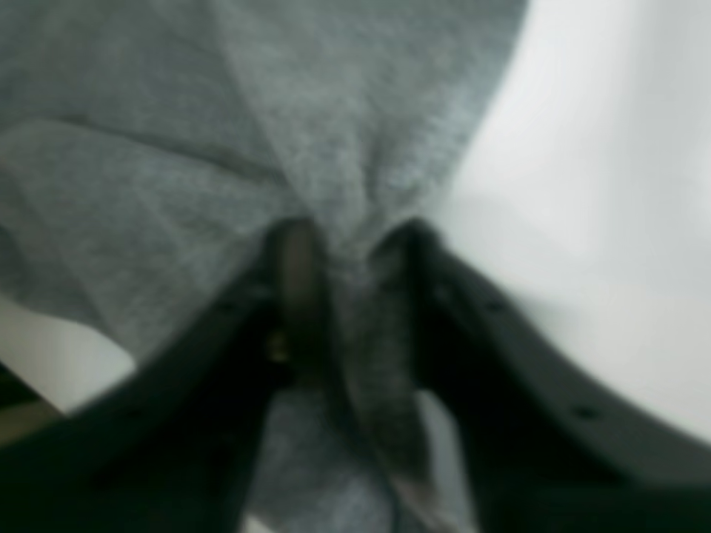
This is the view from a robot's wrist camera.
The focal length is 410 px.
Query: Could you estimate how far point <706, 111> is from the camera in centimetres?
Result: 10.6 centimetres, roughly.
Query: depth of point <654, 200>
Use centimetres.
Result: About 11.3 centimetres from the camera.
Query: Estimate how far from the lens point <659, 82> is. Use centimetres.
Result: Roughly 11.1 centimetres.
Query: From this vantage point, how far off is point <612, 152> in centimetres?
Result: I'd estimate 11.7 centimetres.
Query: What's the spatial distance between point <706, 111> and point <612, 152> in centimetres?
Result: Close to 2.3 centimetres.
Query: i need the depth for point <589, 32>
Use centimetres.
Result: Somewhere near 11.9 centimetres.
Query: camera to point <588, 65> distance pls
Use centimetres.
Result: Estimated at 12.0 centimetres.
Query: In this image, is point <625, 27> over 20 centimetres away from the camera?
Result: no
